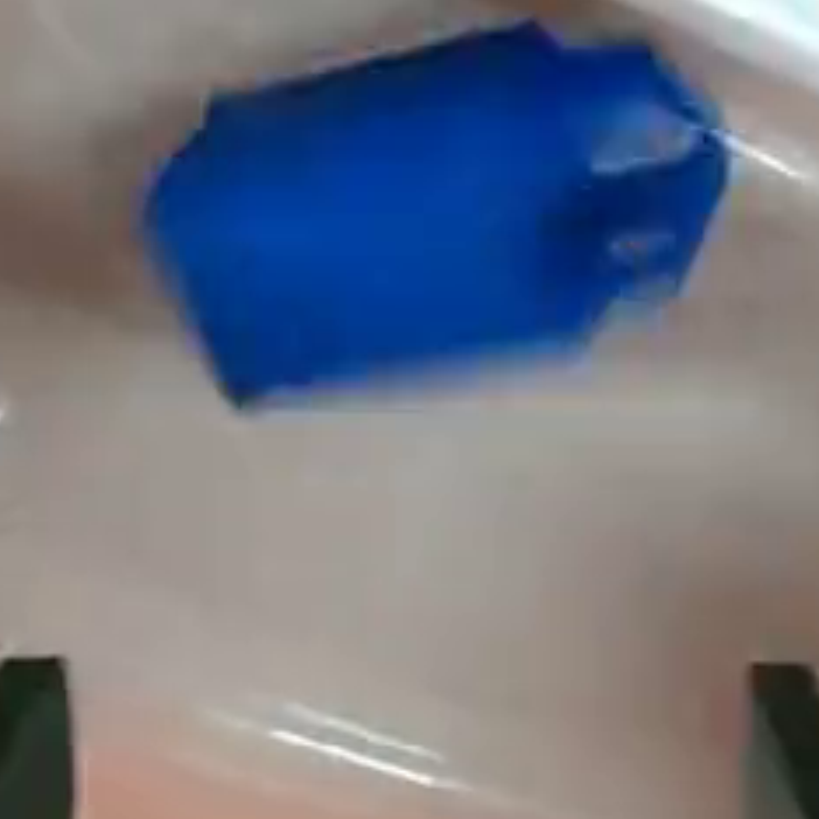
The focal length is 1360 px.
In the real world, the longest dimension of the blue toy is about 111 millimetres.
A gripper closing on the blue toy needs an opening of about 61 millimetres.
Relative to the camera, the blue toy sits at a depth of 246 millimetres.
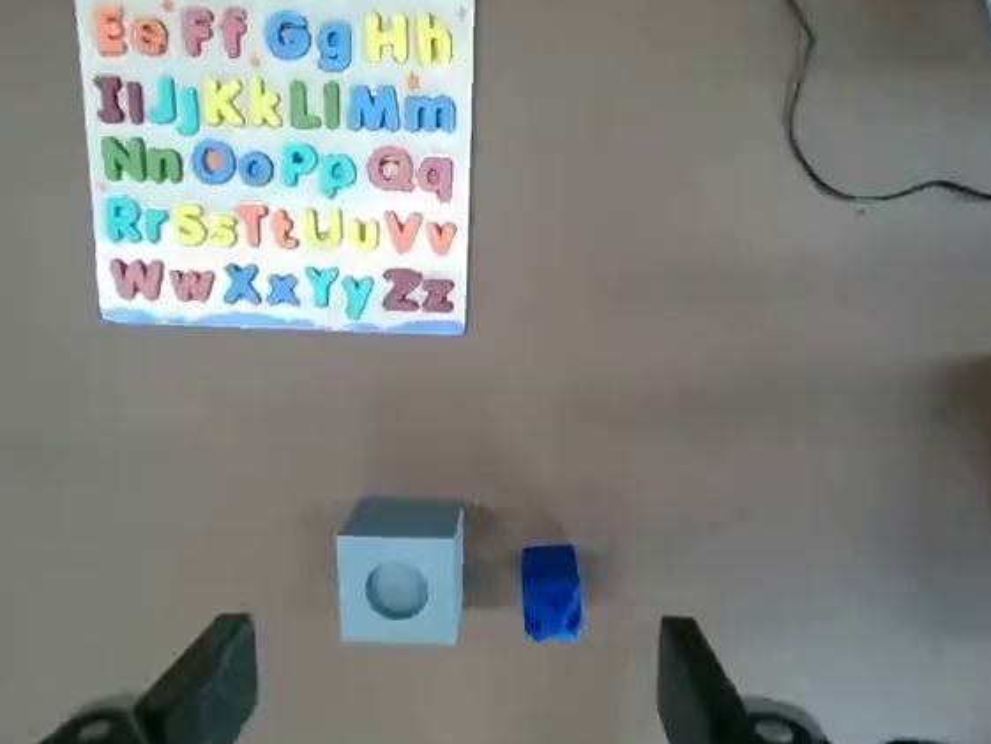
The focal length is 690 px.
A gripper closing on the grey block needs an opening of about 95 millimetres.
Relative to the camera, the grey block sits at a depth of 534 millimetres.
